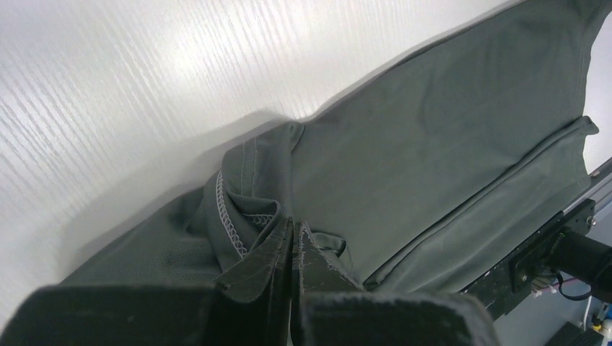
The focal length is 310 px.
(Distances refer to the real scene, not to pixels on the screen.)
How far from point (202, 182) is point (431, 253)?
0.830ft

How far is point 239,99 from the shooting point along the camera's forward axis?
0.20 metres

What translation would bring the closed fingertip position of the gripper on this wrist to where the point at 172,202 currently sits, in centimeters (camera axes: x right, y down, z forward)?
(-8.0, -0.7, 4.9)

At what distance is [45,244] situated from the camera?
0.567 feet

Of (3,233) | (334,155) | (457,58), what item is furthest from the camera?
(457,58)

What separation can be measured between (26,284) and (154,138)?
109mm

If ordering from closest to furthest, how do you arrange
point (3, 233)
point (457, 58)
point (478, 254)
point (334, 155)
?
point (3, 233), point (334, 155), point (457, 58), point (478, 254)

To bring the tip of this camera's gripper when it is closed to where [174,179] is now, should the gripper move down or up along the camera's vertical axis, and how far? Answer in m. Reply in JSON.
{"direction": "up", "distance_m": 0.022}

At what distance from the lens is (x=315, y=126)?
8.82 inches

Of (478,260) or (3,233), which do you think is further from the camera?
(478,260)

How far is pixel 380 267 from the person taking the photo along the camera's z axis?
1.010ft

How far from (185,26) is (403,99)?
0.552 feet

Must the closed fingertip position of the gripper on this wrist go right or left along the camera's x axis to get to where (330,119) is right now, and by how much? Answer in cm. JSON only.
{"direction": "right", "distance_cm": 2.3}

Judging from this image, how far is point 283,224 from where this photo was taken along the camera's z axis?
0.443 ft

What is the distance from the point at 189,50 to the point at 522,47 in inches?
12.25

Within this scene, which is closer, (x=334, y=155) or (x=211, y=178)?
(x=211, y=178)

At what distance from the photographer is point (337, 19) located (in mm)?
208

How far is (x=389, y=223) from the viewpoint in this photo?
0.30m

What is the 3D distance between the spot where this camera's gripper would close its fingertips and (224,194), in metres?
0.06

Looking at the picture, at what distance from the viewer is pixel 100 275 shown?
0.19 meters

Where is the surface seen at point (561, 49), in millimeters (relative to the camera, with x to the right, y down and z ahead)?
(273, -138, 335)

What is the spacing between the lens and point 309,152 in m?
0.23

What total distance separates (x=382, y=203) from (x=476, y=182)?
5.10 inches

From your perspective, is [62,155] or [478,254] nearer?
[62,155]

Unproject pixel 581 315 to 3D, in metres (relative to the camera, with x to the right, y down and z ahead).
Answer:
(0.584, 0.301, 0.662)

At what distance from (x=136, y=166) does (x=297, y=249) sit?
129mm

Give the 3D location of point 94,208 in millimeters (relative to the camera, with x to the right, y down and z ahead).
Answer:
(-126, 19, 178)
